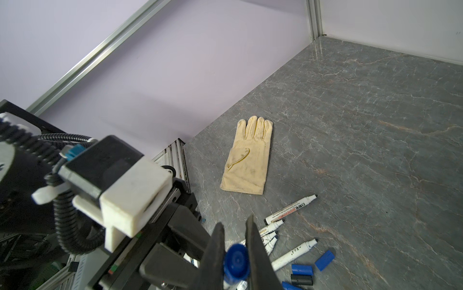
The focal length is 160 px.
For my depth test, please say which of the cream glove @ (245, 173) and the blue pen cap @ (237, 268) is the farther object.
Between the cream glove @ (245, 173) and the blue pen cap @ (237, 268), the more distant from the lens is the cream glove.

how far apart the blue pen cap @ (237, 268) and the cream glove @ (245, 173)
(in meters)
Measured in 3D, the distance from the blue pen cap @ (237, 268) to the cream glove @ (245, 173) is 0.389 meters.

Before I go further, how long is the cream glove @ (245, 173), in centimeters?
Measured along its longest side, the cream glove @ (245, 173) is about 23.6 centimeters.

